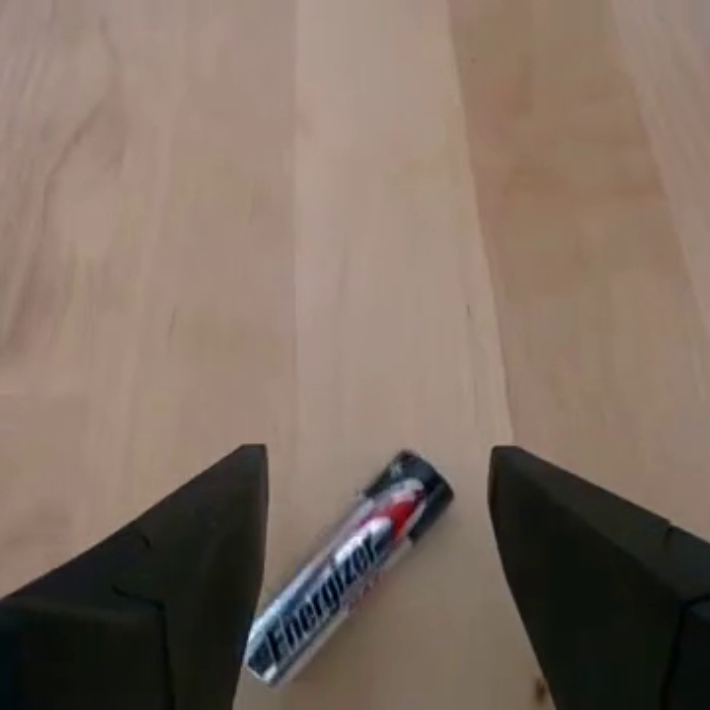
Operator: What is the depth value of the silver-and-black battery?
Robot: 11.9 cm
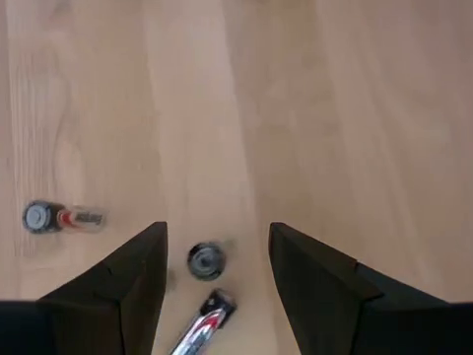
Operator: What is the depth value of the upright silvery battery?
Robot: 11.6 cm
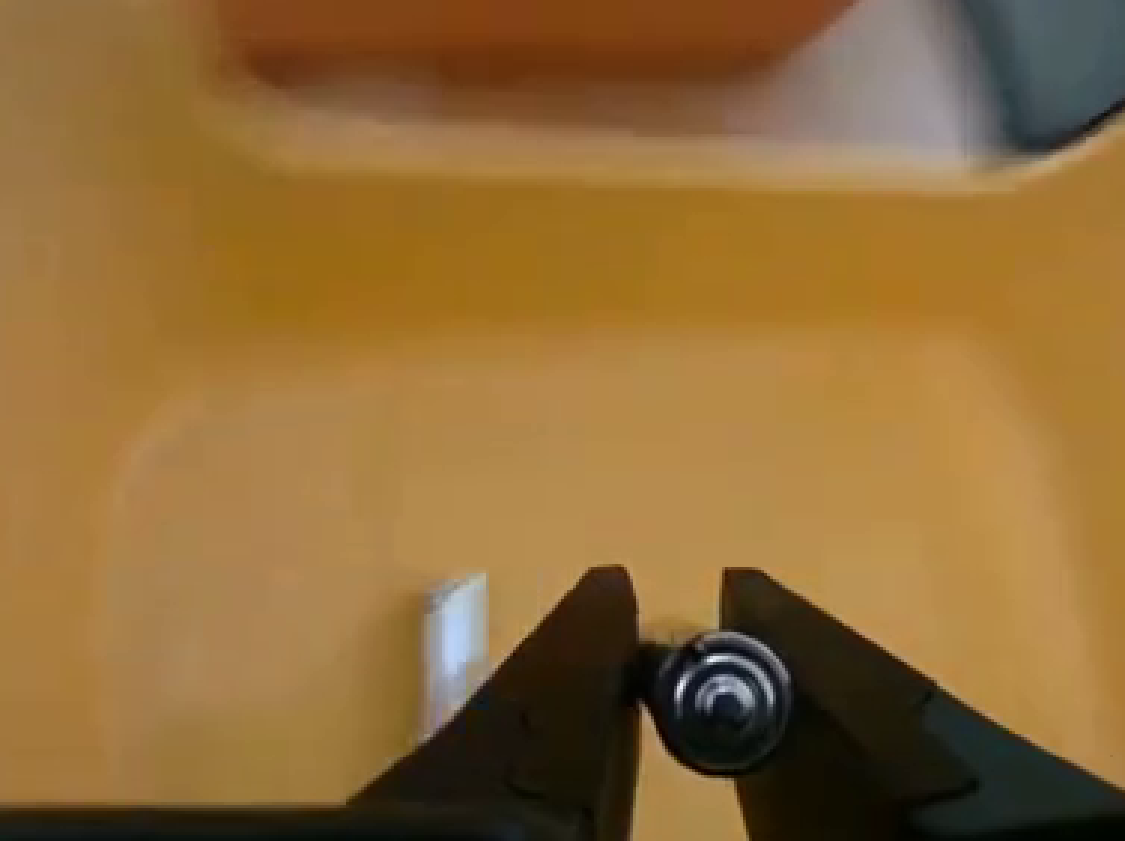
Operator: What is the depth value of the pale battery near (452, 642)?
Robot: 15.8 cm
